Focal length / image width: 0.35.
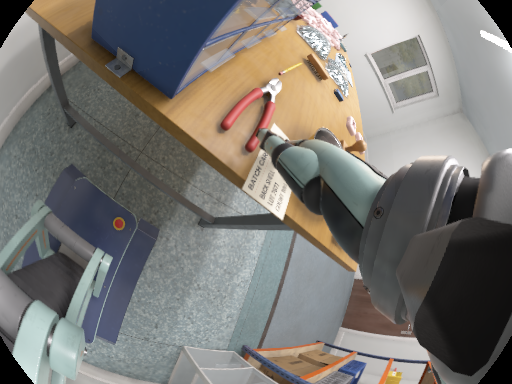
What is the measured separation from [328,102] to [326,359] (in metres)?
1.930

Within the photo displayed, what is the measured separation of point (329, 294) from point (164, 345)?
1.760 metres

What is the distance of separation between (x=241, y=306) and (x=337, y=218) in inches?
46.45

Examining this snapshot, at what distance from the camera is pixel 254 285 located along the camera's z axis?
1075 mm

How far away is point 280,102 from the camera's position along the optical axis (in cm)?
28.5

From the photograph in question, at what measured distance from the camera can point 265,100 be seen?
25.9cm

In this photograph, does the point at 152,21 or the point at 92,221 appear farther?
the point at 92,221

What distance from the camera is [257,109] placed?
0.797 ft

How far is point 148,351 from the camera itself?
54.7 centimetres

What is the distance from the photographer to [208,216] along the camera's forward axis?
2.488 ft

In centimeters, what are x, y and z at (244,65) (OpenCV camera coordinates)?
(-1.9, -21.1, 24.2)

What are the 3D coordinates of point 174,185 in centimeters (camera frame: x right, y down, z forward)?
(-42.6, -3.4, 85.7)

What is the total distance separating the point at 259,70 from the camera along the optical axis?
0.265 m

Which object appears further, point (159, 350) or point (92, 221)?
point (159, 350)

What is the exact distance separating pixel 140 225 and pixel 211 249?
0.431 meters

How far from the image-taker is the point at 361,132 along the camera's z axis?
2.200 feet

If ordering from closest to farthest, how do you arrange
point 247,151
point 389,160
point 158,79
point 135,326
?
1. point 158,79
2. point 247,151
3. point 135,326
4. point 389,160

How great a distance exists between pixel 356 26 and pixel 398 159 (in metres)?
2.611

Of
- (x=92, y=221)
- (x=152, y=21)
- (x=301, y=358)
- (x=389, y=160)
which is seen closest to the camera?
(x=152, y=21)

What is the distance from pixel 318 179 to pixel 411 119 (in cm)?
445.9

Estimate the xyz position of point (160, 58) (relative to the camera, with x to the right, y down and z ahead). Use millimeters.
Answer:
(-88, -123, 113)

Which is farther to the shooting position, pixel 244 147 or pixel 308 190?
pixel 244 147

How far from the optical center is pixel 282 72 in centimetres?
30.0
